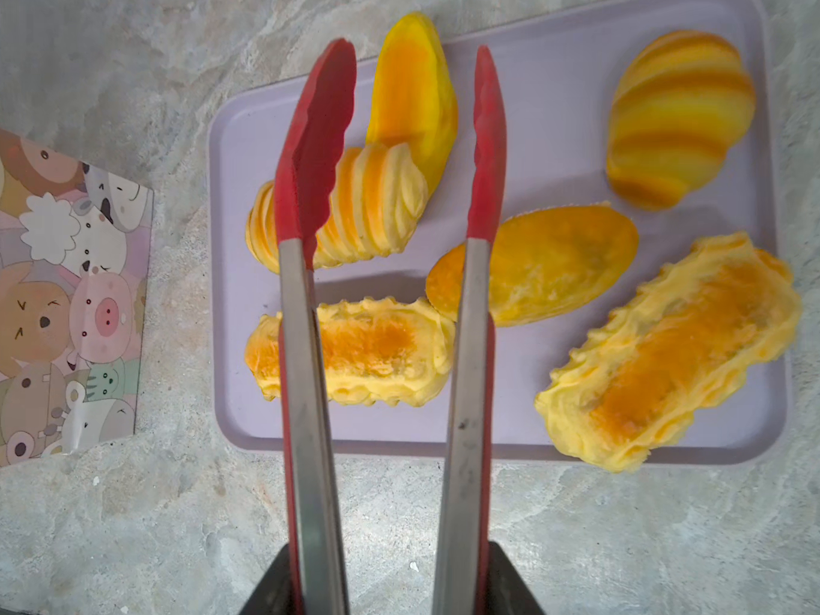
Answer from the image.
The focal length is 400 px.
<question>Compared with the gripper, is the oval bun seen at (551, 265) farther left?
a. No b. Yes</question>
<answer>a. No</answer>
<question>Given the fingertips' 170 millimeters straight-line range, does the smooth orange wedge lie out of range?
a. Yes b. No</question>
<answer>a. Yes</answer>
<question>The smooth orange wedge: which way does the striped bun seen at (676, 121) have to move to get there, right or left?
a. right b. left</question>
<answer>b. left</answer>
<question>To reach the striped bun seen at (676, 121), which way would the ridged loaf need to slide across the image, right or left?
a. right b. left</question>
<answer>a. right</answer>
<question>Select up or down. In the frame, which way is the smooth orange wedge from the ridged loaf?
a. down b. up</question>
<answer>b. up</answer>
